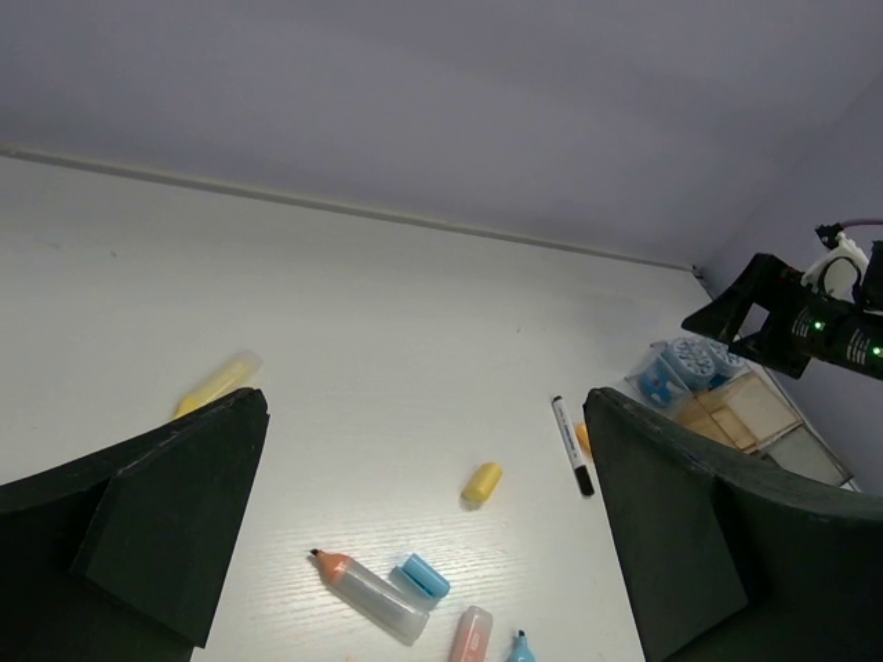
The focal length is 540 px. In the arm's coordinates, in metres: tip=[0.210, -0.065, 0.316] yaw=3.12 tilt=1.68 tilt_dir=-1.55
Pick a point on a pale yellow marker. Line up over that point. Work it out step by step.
Pale yellow marker: pixel (235, 373)
Spot straight below the gripper: below the picture
Offset right in the picture ~ -0.087 m
Offset up in the picture ~ 0.231 m
Picture right, in the arm's axes = (cos(yaw), sin(yaw)) = (cos(3.12), sin(3.12)) = (-1.000, 0.022)
Picture up, in the arm's axes = (-sin(yaw), cos(yaw)) = (-0.022, -1.000)
Move = offset right * picture right + offset up * picture up = -0.087 * (-1.000, 0.022) + 0.231 * (-0.022, -1.000) = (0.082, -0.233) m
Target = tip + move = (0.210, -0.065) + (0.082, -0.233) = (0.292, -0.298) m
Length of the move = sqrt(0.082**2 + (-0.233)**2) = 0.247 m
Already lined up (within 0.02 m)? 0.247 >= 0.02, so no
